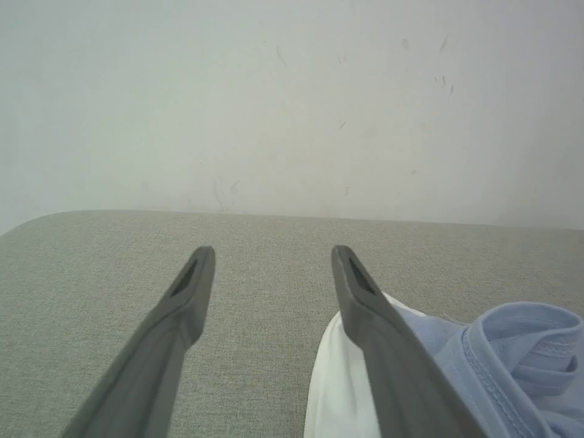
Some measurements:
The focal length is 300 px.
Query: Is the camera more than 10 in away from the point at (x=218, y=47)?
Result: Yes
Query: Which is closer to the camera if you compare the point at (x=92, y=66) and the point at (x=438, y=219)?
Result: The point at (x=92, y=66) is closer.
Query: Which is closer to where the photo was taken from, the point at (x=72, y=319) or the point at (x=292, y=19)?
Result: The point at (x=72, y=319) is nearer the lens.
